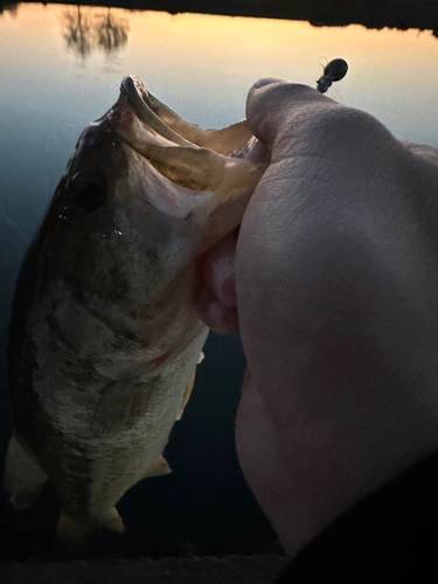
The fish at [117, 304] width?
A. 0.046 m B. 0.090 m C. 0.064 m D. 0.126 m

B

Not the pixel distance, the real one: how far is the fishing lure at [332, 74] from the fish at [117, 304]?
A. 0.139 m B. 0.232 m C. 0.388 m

A

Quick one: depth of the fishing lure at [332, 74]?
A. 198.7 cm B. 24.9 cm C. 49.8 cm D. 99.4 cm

B

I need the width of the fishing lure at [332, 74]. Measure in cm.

0.8 cm

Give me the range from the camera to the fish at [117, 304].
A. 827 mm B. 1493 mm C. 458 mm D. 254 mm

D

